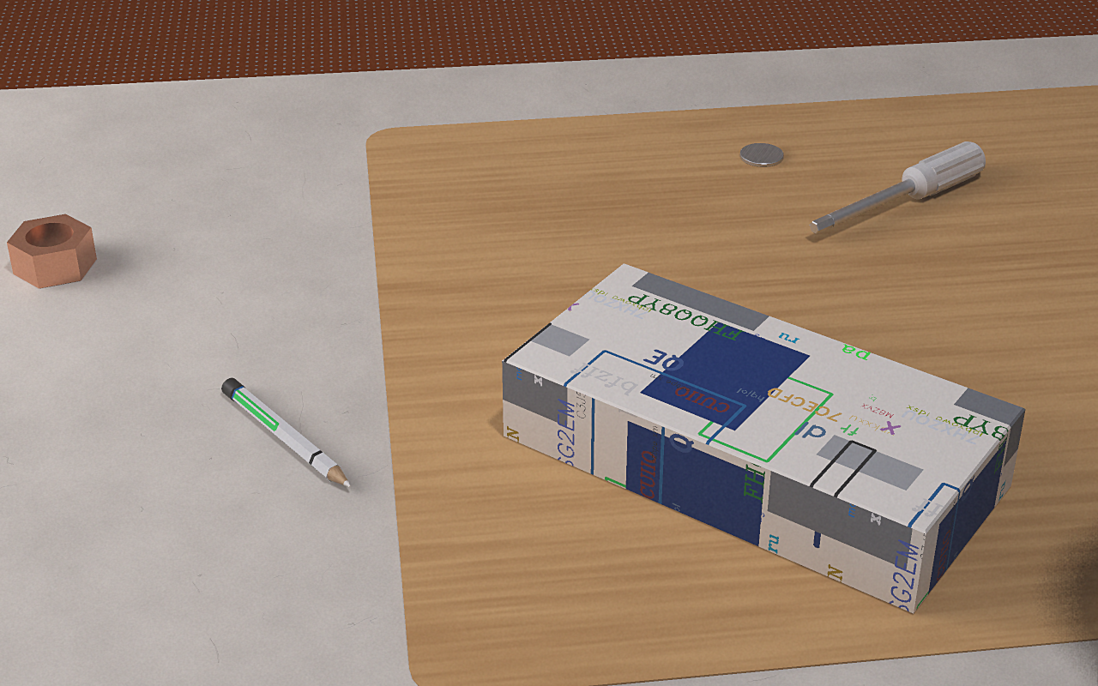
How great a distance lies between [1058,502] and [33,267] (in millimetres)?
442

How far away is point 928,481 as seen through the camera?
60.7 centimetres

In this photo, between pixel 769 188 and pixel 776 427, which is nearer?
pixel 776 427

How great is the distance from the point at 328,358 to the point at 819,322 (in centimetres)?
20.9

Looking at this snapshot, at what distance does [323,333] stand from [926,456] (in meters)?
0.267

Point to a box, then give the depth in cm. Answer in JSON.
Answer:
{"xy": [765, 431], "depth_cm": 63.0}

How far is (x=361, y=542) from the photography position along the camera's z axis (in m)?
0.640

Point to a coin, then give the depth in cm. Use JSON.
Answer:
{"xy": [762, 154], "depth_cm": 87.3}

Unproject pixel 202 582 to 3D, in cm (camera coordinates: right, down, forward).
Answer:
(-12.2, 8.5, 62.2)

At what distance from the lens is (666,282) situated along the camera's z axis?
712mm

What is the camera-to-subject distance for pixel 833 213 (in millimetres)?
807

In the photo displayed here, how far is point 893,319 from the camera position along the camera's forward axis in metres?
0.757

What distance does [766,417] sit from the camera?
0.637 meters

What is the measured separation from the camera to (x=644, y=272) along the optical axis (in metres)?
0.718

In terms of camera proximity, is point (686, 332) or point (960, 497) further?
point (686, 332)

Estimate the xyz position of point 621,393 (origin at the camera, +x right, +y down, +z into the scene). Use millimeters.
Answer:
(27, 18, 650)

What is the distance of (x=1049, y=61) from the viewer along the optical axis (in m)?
0.966

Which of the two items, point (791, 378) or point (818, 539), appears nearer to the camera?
point (818, 539)

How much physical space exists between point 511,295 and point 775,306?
0.115m
